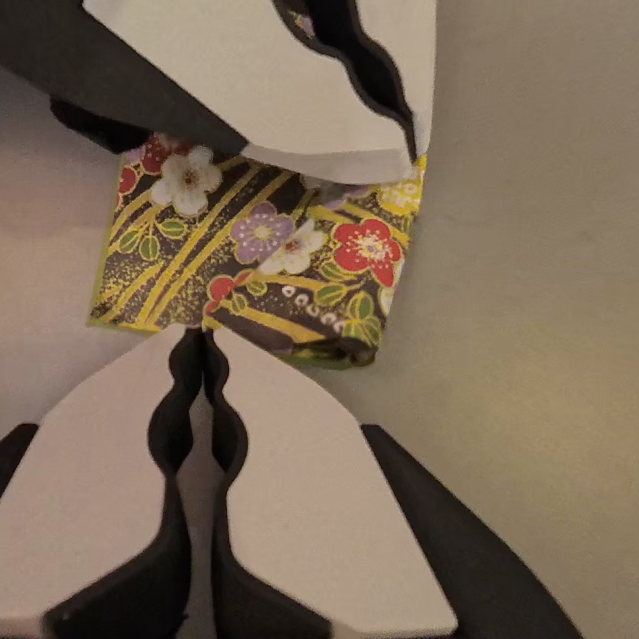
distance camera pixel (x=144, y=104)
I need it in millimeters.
About 101 millimeters.
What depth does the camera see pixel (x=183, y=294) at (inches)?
About 6.0 inches.
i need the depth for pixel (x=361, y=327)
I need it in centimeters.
About 13.9 centimeters.
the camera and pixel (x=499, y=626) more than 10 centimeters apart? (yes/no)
No.
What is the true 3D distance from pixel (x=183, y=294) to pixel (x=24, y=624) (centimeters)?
About 10.8 centimeters.
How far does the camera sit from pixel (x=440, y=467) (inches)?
About 5.8 inches.
